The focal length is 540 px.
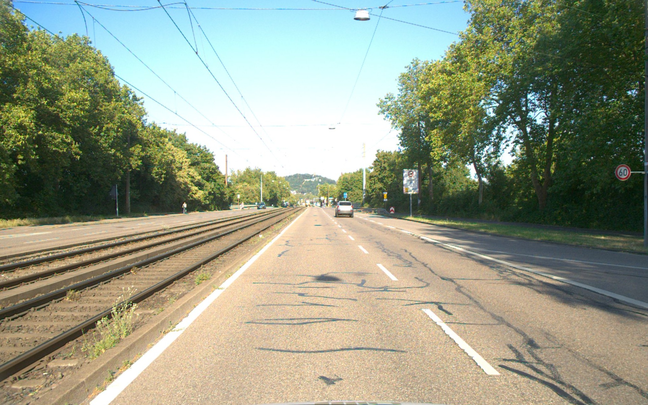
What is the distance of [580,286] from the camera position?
1038 cm

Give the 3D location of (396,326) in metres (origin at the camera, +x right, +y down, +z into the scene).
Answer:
(0.85, 1.53, 6.90)

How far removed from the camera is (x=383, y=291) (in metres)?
9.71

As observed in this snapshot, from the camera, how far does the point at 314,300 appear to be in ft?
28.4

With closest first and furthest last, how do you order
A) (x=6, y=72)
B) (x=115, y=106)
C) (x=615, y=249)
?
1. (x=615, y=249)
2. (x=6, y=72)
3. (x=115, y=106)

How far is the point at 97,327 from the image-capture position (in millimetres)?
6933

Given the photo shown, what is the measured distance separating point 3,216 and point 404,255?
42.2 metres

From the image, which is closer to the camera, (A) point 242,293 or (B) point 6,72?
(A) point 242,293

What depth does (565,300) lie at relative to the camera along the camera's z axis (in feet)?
29.0

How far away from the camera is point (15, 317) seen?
7.83 metres

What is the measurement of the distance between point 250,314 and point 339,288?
272 cm

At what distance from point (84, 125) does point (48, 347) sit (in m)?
50.5

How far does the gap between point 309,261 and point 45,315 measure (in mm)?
7476

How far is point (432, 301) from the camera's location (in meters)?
8.73

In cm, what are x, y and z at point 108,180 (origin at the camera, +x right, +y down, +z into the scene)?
(-2368, -191, 5830)

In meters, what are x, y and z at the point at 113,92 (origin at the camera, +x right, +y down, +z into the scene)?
(-22.39, -10.56, 56.65)

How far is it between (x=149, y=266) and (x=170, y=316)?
25.3 ft

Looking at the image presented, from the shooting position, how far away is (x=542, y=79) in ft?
115

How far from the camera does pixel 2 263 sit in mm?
14278

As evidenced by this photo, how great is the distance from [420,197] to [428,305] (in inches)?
2437

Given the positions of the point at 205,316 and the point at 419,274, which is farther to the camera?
the point at 419,274

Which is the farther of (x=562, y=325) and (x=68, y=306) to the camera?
(x=68, y=306)

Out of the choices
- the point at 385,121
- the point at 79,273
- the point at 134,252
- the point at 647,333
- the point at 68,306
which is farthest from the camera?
the point at 385,121
